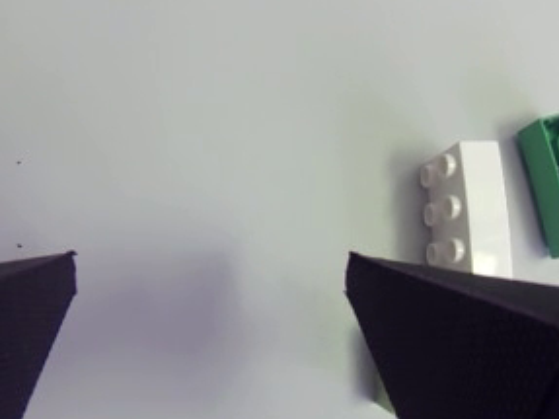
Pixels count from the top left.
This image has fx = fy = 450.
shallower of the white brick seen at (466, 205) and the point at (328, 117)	white brick seen at (466, 205)
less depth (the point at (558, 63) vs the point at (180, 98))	point at (180, 98)
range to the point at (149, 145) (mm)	170
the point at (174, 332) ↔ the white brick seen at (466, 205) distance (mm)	117
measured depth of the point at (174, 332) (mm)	160
